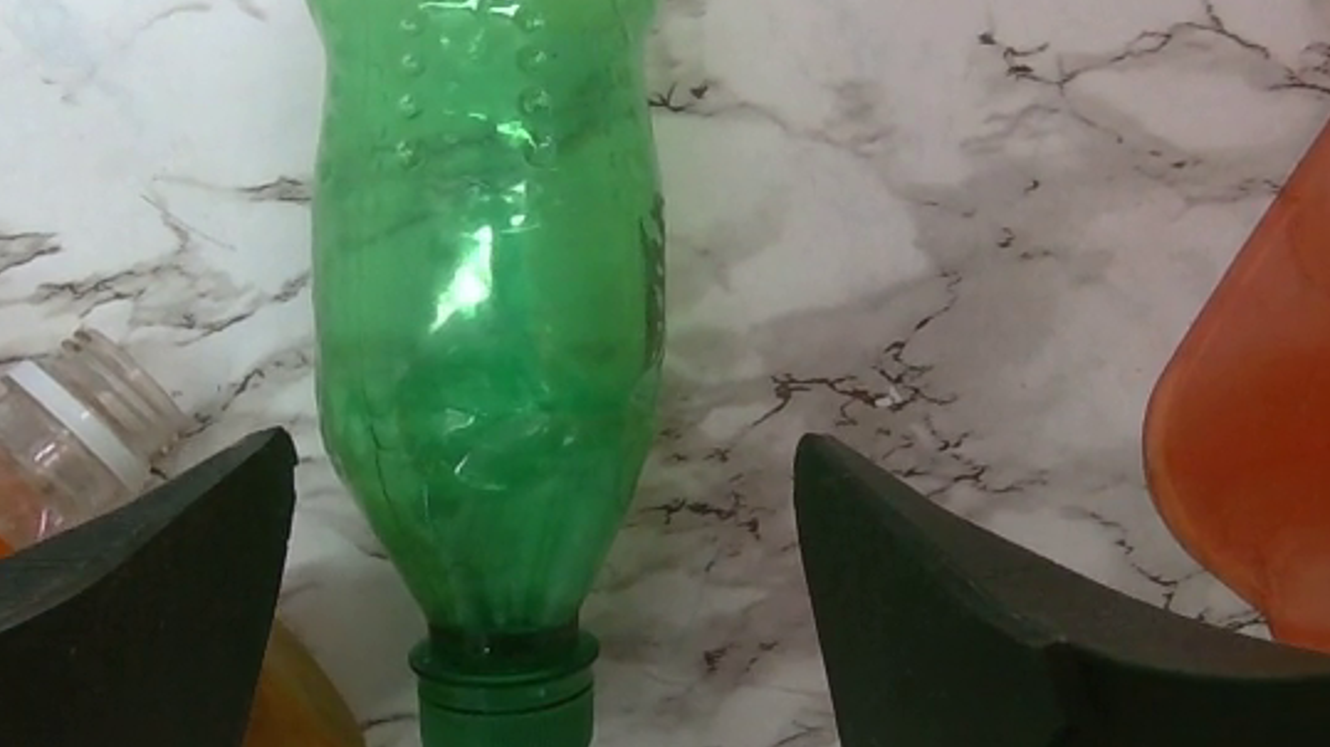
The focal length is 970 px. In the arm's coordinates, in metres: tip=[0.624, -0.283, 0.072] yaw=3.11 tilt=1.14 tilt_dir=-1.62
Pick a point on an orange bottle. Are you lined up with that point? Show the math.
Orange bottle: at (1257, 426)
Going straight down, the gripper lands at: (542, 456)
Offset right in the picture ≈ 0.137 m
Offset up in the picture ≈ 0.010 m
Picture right, in the arm's axes = (cos(yaw), sin(yaw)) = (cos(3.11), sin(3.11)) = (-1.000, 0.032)
Picture up, in the arm's axes = (-sin(yaw), cos(yaw)) = (-0.032, -1.000)
Move = offset right · picture right + offset up · picture up = 0.137 · (-1.000, 0.032) + 0.010 · (-0.032, -1.000) = (-0.137, -0.006) m
Goal = tip + move = (0.624, -0.283) + (-0.137, -0.006) = (0.487, -0.289) m
Distance to move = √((-0.137)² + (-0.006)²) = 0.137 m
Lined up (within 0.02 m)? 0.137 ≥ 0.02, so no
